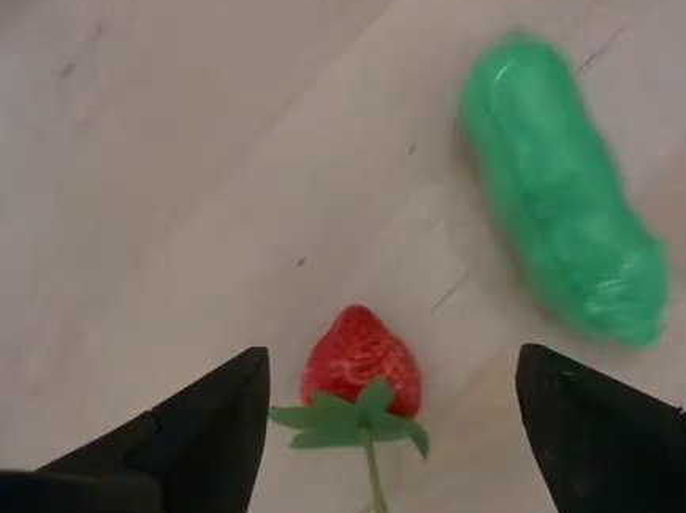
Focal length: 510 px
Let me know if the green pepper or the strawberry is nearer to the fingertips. The strawberry
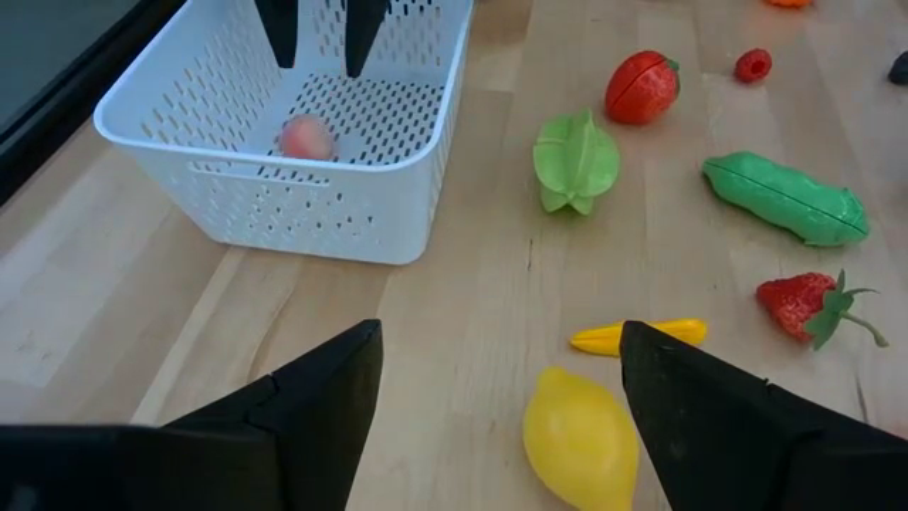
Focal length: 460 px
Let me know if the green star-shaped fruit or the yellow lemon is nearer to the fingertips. The yellow lemon
